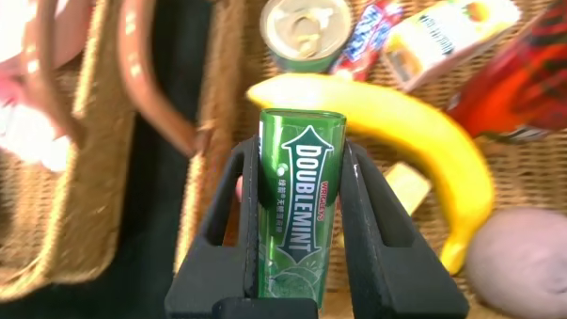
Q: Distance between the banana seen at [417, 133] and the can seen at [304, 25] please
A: ~0.113 m
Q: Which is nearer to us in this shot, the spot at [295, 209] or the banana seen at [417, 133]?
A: the spot at [295, 209]
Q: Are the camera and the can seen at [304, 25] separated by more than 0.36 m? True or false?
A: false
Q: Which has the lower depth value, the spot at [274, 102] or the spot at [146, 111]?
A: the spot at [146, 111]
